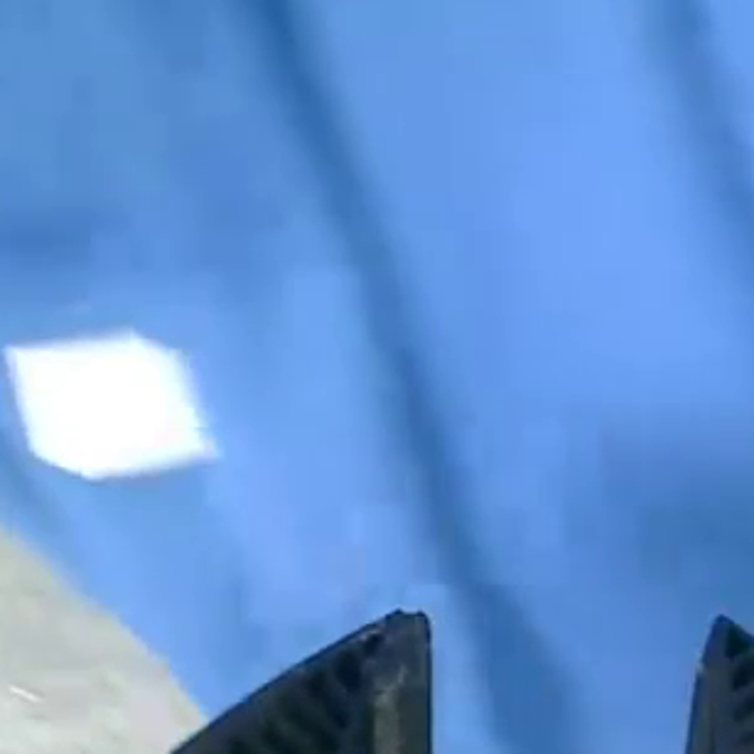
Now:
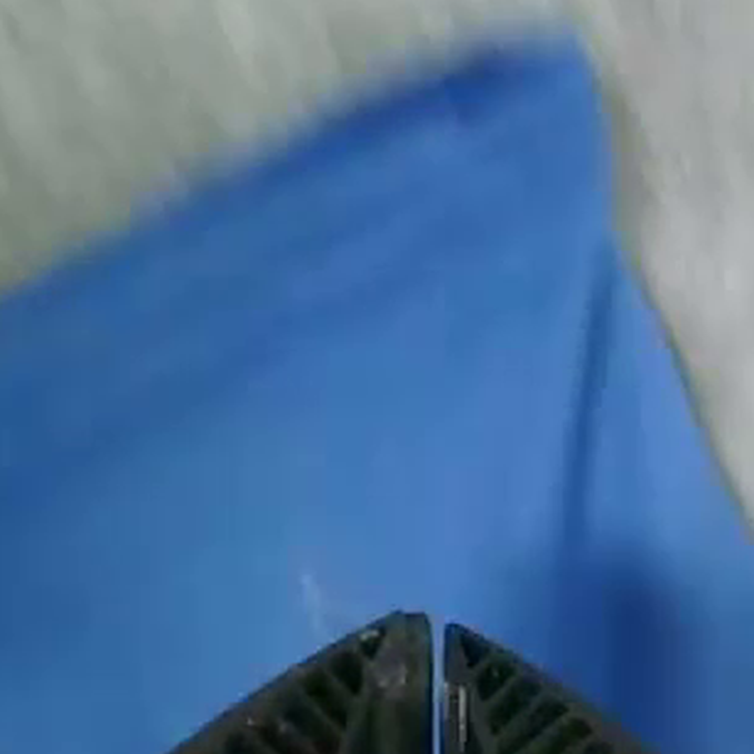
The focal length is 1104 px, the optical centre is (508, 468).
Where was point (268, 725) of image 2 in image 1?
on the gripper
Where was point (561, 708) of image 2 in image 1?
on the gripper
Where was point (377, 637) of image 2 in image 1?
on the gripper
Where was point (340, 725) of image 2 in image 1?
on the gripper
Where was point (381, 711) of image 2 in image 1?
on the gripper
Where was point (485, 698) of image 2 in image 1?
on the gripper
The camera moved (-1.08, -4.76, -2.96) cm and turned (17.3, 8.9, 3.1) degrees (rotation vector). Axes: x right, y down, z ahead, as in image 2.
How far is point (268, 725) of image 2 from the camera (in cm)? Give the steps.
In image 1: it moves with the camera, so can't triangulate
Estimated depth ~ 10.8 cm
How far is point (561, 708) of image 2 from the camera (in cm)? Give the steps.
In image 1: it moves with the camera, so can't triangulate
Estimated depth ~ 11.5 cm
